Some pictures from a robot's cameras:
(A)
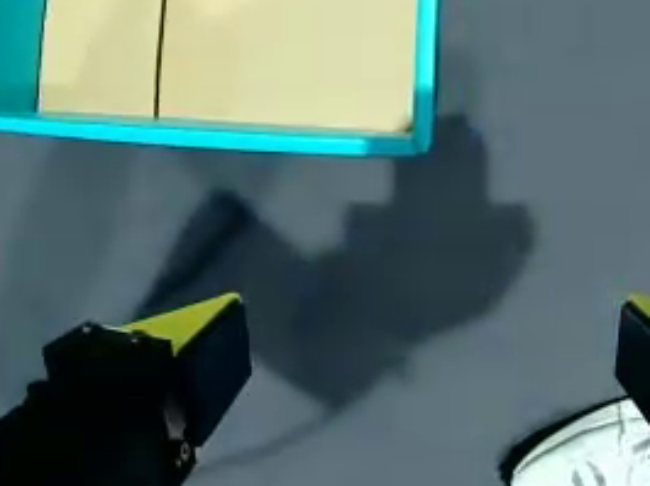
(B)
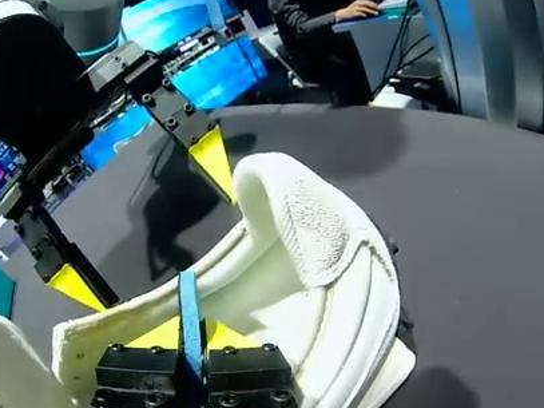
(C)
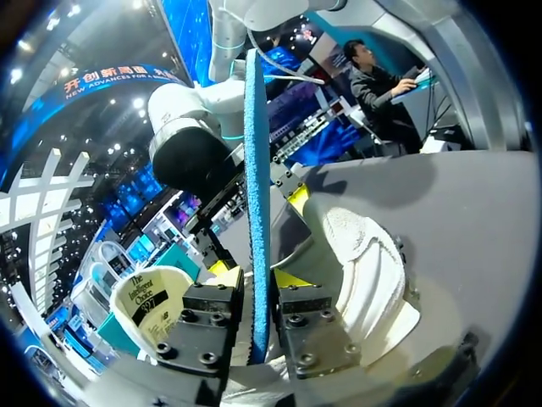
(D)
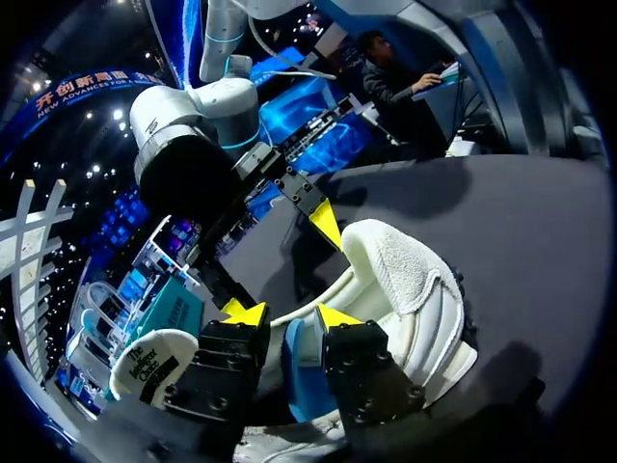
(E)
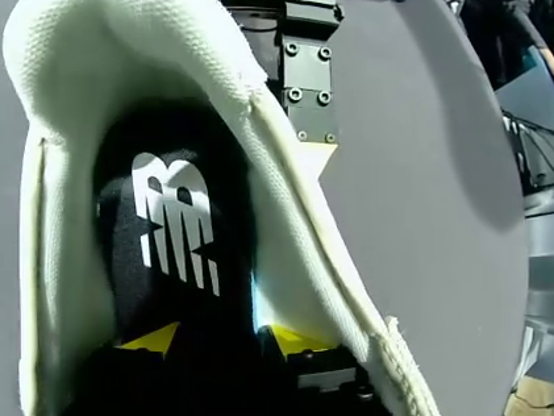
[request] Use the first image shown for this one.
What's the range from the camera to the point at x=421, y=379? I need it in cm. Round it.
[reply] 41
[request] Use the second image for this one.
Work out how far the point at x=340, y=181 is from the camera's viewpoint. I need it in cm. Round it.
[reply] 26
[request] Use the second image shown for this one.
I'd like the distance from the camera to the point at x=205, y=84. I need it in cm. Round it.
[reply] 232
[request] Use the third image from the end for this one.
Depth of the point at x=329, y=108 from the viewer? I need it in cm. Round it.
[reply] 203
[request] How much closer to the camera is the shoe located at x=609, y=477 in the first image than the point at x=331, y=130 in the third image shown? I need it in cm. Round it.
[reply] 199
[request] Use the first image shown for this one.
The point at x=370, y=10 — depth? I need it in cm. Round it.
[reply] 34
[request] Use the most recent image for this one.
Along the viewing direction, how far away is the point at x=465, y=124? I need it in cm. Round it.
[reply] 21
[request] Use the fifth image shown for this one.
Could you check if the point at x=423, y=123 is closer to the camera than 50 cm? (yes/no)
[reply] yes
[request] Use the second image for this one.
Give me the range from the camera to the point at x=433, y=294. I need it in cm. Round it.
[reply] 15
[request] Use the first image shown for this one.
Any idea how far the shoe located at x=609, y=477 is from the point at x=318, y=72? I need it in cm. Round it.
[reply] 38
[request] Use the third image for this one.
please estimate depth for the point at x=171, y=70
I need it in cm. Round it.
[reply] 383
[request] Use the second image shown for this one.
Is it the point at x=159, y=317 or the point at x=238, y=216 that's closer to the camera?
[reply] point at x=159, y=317
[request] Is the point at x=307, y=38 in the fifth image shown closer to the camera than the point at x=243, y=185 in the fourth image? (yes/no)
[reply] yes
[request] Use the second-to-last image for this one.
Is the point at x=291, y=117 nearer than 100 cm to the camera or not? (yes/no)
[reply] no
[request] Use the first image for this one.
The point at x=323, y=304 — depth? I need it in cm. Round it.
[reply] 41
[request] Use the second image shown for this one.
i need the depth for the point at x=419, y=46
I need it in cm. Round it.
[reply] 77
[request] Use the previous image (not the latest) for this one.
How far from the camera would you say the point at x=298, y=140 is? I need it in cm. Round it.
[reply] 234
